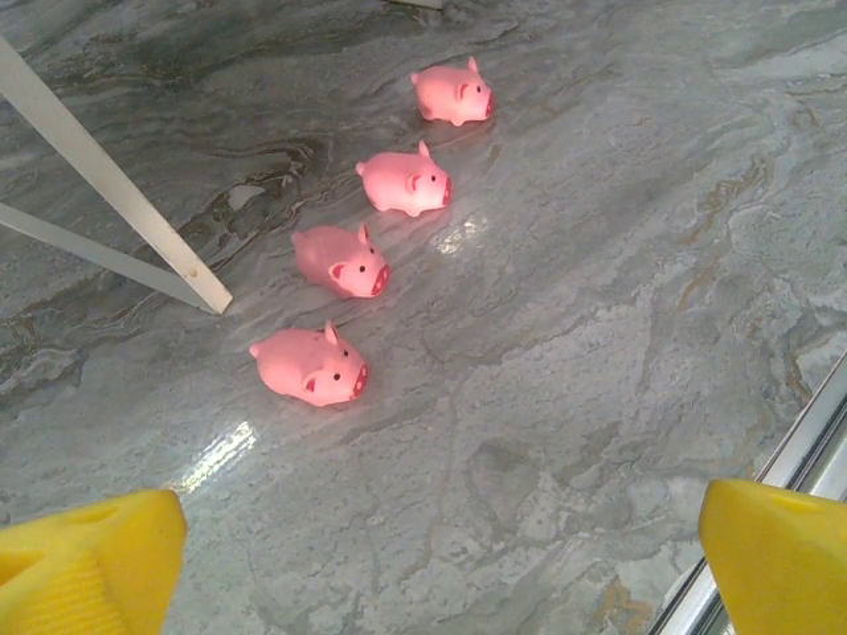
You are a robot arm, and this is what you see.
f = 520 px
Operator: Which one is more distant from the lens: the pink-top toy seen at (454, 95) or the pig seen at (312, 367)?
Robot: The pink-top toy
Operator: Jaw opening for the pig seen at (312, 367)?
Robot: 1.7 inches
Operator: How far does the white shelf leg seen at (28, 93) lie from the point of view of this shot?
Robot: 6.1 inches
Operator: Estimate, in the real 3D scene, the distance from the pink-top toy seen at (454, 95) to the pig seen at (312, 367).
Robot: 7.2 inches
